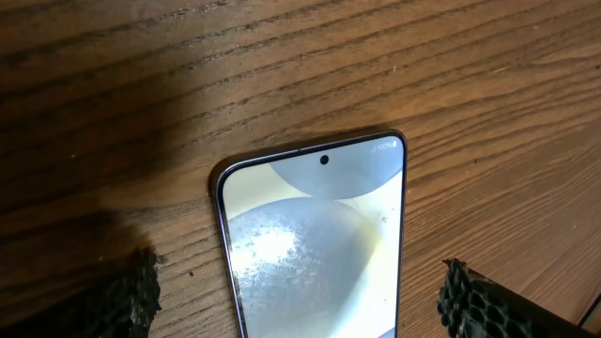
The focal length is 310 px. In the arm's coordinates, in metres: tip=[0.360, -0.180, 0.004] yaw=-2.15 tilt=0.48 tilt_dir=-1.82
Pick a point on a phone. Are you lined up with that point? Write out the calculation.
Phone: pixel (310, 200)
Spot straight below the gripper: (279, 251)
Offset right in the image ≈ 0.011 m
Offset up in the image ≈ 0.018 m
Image right, in the arm's axes = (cos(yaw), sin(yaw)) = (cos(-2.15), sin(-2.15)) = (-0.547, -0.837)
Image up, in the arm's axes = (-sin(yaw), cos(yaw)) = (0.837, -0.547)
Move = offset right × image right + offset up × image up = 0.011 × (-0.547, -0.837) + 0.018 × (0.837, -0.547) = (0.009, -0.019) m
New position = tip + move = (0.360, -0.180) + (0.009, -0.019) = (0.369, -0.199) m
Distance to move = √(0.009² + (-0.019)²) = 0.021 m
Lined up (within 0.02 m)? 0.021 ≥ 0.02, so no
